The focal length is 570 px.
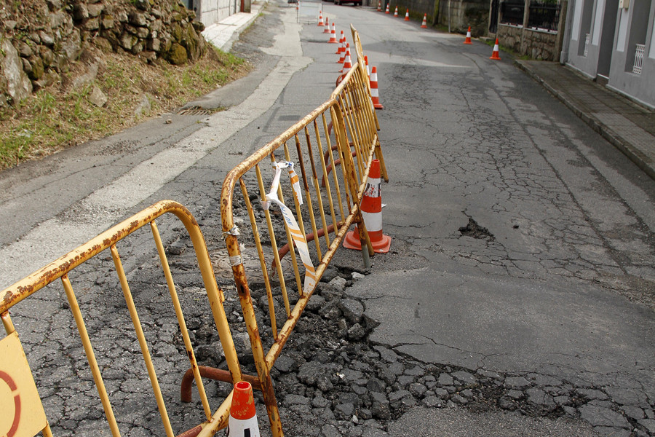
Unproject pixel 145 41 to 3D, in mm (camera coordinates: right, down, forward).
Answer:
(-3649, -3533, 11484)

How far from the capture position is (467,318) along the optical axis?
13.4 feet

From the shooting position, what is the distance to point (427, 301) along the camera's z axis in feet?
14.1

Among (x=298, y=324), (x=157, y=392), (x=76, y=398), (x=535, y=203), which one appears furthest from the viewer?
(x=535, y=203)

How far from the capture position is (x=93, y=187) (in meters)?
6.32

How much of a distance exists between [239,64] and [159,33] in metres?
3.00

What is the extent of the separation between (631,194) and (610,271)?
101 inches

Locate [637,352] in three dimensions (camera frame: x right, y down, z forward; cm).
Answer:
(204, 88, 377)

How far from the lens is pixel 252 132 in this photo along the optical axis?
28.9 ft

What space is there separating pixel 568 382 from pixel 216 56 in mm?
12166

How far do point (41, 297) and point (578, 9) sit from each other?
16633 mm

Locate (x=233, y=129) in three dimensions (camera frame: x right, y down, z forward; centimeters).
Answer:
(-147, -140, 901)

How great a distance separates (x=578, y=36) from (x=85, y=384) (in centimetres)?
1648

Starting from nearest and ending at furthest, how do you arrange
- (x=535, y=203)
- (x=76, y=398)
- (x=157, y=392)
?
(x=157, y=392), (x=76, y=398), (x=535, y=203)

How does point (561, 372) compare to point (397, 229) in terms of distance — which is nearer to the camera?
point (561, 372)

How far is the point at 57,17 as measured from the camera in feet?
29.9

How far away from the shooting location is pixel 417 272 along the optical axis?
15.6 ft

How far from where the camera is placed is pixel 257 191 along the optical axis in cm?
626

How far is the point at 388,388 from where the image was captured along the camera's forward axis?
3305 millimetres

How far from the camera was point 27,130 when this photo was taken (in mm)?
7613

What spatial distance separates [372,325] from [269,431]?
1.20 m

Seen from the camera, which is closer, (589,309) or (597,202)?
(589,309)
